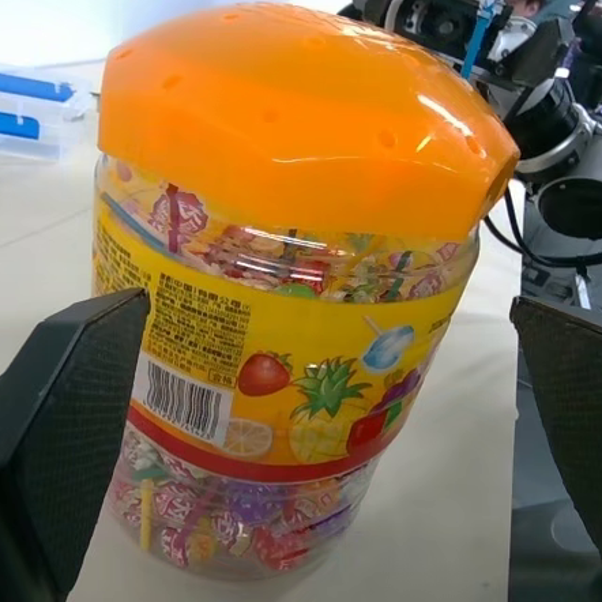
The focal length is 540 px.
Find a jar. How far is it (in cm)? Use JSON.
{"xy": [300, 172], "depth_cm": 11.5}
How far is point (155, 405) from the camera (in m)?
0.165
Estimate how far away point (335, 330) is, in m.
0.141
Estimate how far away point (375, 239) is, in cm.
13.1
